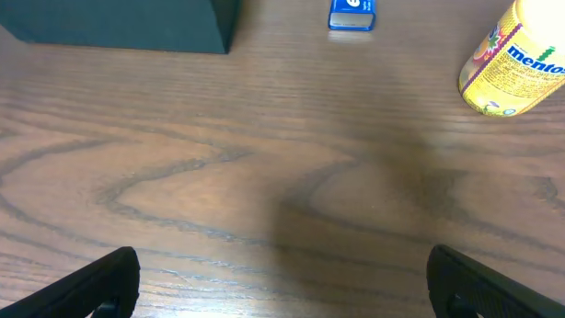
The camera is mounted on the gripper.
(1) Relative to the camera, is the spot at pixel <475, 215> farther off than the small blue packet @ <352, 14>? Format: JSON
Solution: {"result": false}
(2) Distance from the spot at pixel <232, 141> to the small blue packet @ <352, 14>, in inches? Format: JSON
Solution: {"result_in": 5.8}
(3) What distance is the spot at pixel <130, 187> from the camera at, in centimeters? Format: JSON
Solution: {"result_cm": 21.8}
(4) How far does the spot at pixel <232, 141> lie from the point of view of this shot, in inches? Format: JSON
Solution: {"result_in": 9.0}
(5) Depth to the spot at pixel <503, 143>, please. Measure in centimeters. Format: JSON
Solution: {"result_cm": 22.0}
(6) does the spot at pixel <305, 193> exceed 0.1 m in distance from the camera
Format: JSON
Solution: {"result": true}
